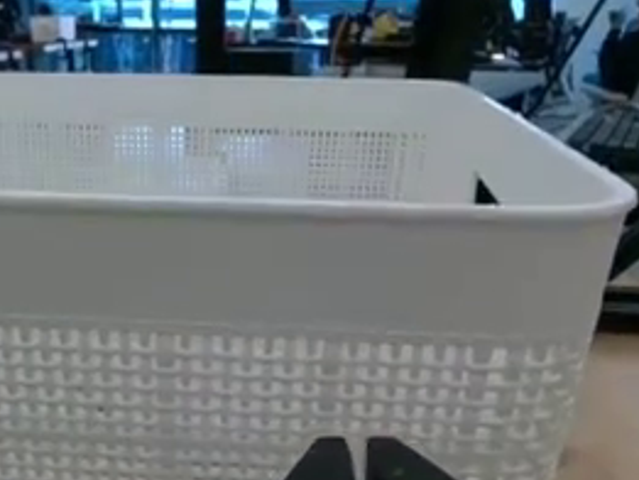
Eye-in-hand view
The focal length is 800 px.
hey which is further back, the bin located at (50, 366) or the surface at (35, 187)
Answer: The surface at (35, 187)
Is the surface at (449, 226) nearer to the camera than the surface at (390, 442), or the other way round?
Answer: The surface at (390, 442)
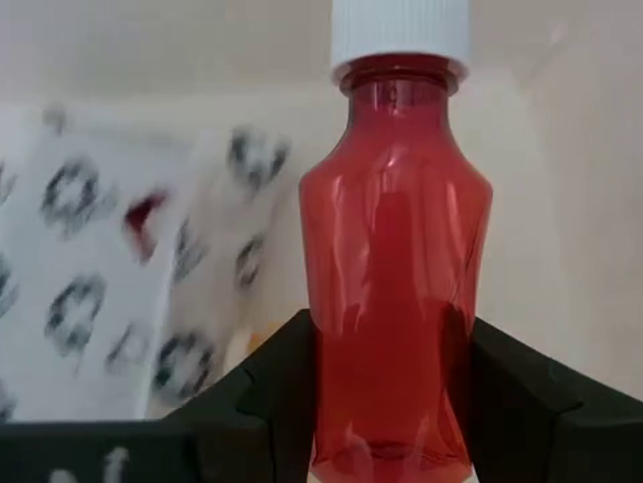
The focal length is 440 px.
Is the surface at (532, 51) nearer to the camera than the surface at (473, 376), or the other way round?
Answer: The surface at (473, 376)
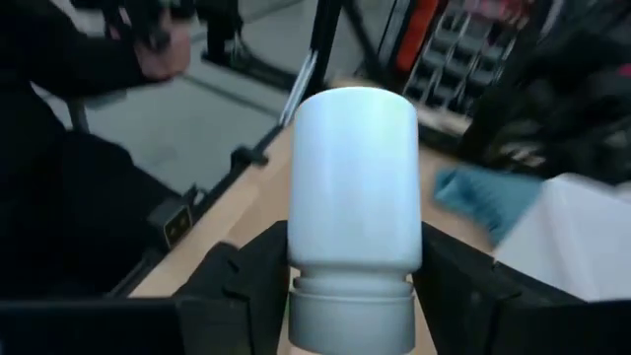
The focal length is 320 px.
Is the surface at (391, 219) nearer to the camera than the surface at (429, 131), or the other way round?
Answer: The surface at (391, 219)
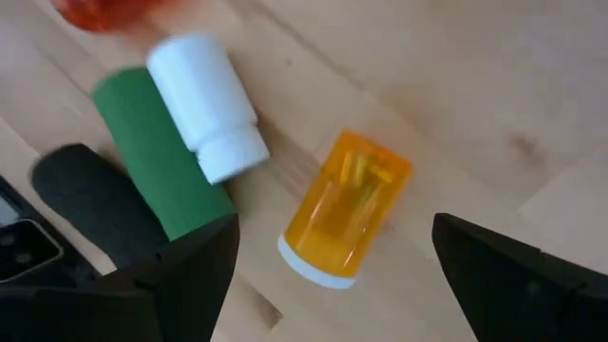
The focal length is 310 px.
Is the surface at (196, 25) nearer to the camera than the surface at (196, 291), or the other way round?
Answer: The surface at (196, 291)
